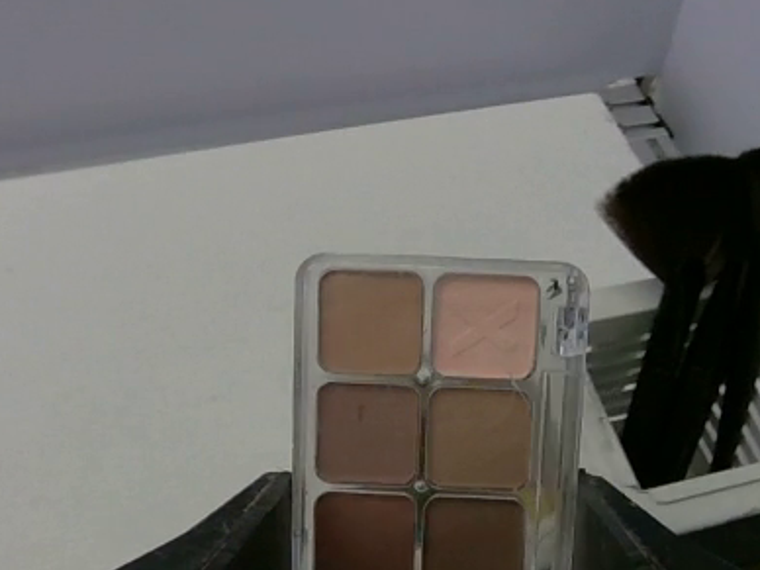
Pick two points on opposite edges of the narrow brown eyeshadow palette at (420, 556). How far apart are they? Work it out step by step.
Physical size ~ 5.0 cm
Edges: (290, 554), (570, 559)
Apparent size = sqrt((570 - 290)**2 + (559 - 554)**2) = 280 px
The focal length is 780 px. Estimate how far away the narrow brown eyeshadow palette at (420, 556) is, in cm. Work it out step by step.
Depth = focal length * physical size / apparent size = 780 * 5.0 / 280 = 13.9 cm
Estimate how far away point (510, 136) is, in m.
0.568
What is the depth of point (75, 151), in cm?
57.2
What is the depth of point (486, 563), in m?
0.135
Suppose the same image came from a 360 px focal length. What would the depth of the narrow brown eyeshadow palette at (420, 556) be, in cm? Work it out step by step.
Depth = focal length * physical size / apparent size = 360 * 5.0 / 280 = 6.4 cm
